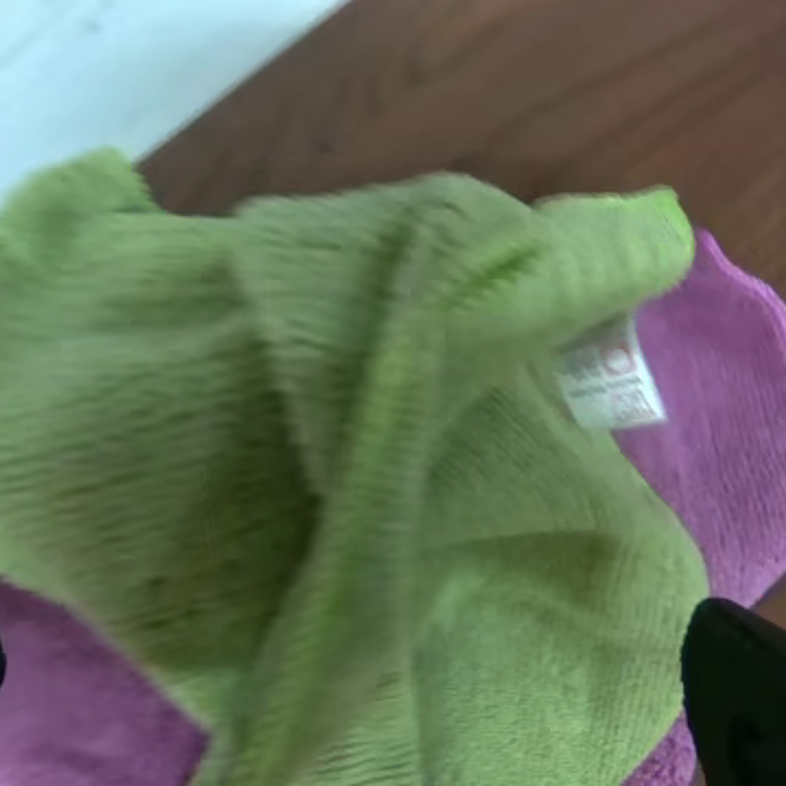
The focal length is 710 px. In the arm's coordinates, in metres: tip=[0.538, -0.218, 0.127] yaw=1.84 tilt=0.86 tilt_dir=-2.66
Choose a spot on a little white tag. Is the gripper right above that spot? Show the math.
Little white tag: at (605, 374)
Where the gripper would land: (382, 661)
Error right in the picture ~ 0.049 m
Error up in the picture ~ 0.061 m
Picture right, in the arm's axes = (cos(yaw), sin(yaw)) = (cos(1.84), sin(1.84)) = (-0.266, 0.964)
Picture up, in the arm's axes = (-sin(yaw), cos(yaw)) = (-0.964, -0.266)
Move = error right * picture right + error up * picture up = 0.049 * (-0.266, 0.964) + 0.061 * (-0.964, -0.266) = (-0.072, 0.031) m
New position = tip + move = (0.538, -0.218) + (-0.072, 0.031) = (0.466, -0.187) m
Distance to move = sqrt((-0.072)**2 + 0.031**2) = 0.078 m
Lined up (within 0.02 m)? 0.078 >= 0.02, so no
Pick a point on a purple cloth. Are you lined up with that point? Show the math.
Purple cloth: at (86, 730)
Where the gripper would land: (382, 661)
Error right in the picture ~ -0.066 m
Error up in the picture ~ -0.013 m
Picture right, in the arm's axes = (cos(yaw), sin(yaw)) = (cos(1.84), sin(1.84)) = (-0.266, 0.964)
Picture up, in the arm's axes = (-sin(yaw), cos(yaw)) = (-0.964, -0.266)
Move = error right * picture right + error up * picture up = -0.066 * (-0.266, 0.964) + (-0.013) * (-0.964, -0.266) = (0.030, -0.060) m
New position = tip + move = (0.538, -0.218) + (0.030, -0.060) = (0.568, -0.278) m
Distance to move = sqrt(0.030**2 + (-0.060)**2) = 0.067 m
Lined up (within 0.02 m)? 0.067 >= 0.02, so no
